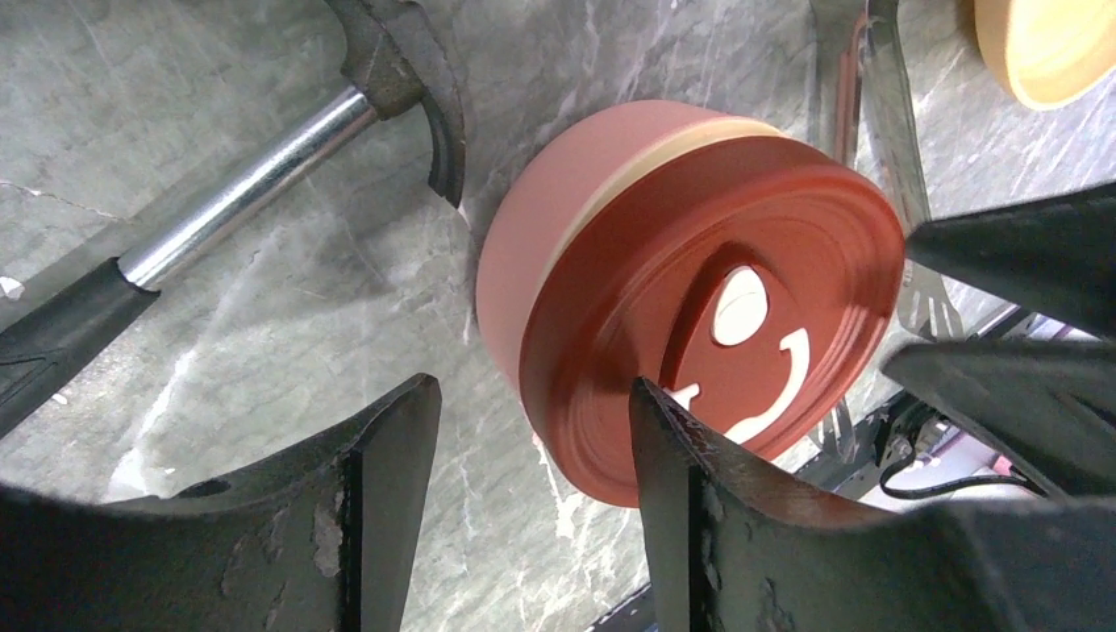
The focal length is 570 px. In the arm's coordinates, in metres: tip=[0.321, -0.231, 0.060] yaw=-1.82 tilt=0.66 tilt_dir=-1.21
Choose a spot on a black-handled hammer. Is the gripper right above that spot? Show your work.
Black-handled hammer: at (250, 184)
Going straight down, the gripper lands at: (533, 386)
Offset right in the image ≈ -0.051 m
Offset up in the image ≈ 0.052 m
Image right, in the arm's axes = (cos(yaw), sin(yaw)) = (cos(-1.82), sin(-1.82)) = (-0.247, -0.969)
Image up, in the arm's axes = (-sin(yaw), cos(yaw)) = (0.969, -0.247)
Move = offset right × image right + offset up × image up = -0.051 × (-0.247, -0.969) + 0.052 × (0.969, -0.247) = (0.063, 0.037) m
Target = tip + move = (0.321, -0.231) + (0.063, 0.037) = (0.384, -0.194) m
Length of the move = √(0.063² + 0.037²) = 0.073 m
Lined up (within 0.02 m)? 0.073 ≥ 0.02, so no
